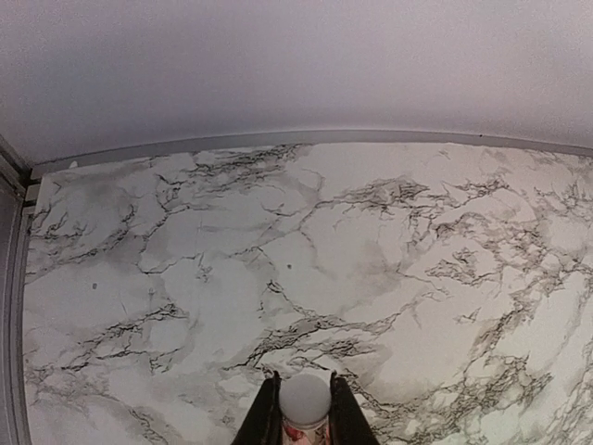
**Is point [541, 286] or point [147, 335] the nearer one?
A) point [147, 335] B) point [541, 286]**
A

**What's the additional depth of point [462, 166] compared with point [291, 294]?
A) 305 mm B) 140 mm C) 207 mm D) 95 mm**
D

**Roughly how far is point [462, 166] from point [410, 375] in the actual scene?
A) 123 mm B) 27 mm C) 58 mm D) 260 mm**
D

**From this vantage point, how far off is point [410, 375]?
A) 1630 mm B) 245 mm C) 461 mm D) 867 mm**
B

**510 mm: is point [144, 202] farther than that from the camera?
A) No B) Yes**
A

